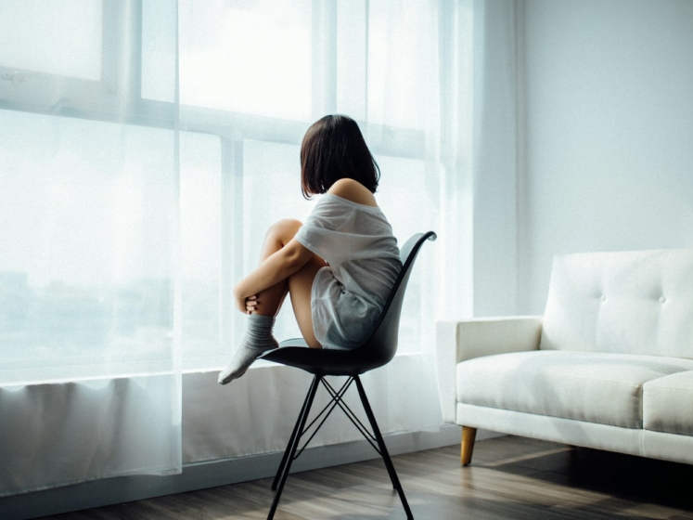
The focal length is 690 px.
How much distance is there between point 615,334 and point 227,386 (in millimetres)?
1503

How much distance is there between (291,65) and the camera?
2.69 metres

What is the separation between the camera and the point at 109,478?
2186mm

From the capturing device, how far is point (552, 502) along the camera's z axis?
216 cm

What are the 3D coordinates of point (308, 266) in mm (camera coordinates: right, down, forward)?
(-110, 20, 1986)

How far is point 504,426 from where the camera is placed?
248 cm

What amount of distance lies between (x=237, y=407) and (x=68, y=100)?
117 cm

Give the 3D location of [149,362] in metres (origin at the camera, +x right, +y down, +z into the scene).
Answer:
(-0.64, 0.33, 2.22)

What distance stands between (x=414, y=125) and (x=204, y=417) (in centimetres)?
155

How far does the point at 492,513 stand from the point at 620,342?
3.25 ft

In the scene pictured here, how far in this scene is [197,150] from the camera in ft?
7.95

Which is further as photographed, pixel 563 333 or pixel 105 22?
pixel 563 333

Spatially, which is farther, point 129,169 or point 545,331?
point 545,331

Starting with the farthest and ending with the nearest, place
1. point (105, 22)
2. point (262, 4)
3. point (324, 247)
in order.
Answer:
point (262, 4) > point (105, 22) > point (324, 247)

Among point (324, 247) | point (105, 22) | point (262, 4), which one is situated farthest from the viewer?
point (262, 4)

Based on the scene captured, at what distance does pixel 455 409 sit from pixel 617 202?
128 centimetres

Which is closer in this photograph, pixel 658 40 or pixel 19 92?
pixel 19 92

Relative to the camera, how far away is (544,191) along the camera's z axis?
11.4 feet

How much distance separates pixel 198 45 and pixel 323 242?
102cm

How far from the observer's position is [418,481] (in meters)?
2.46

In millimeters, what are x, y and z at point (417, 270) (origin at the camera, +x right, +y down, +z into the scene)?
(308, 46, 2975)

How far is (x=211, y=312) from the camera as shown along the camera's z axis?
2.43 meters

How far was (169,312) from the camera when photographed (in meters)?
2.25
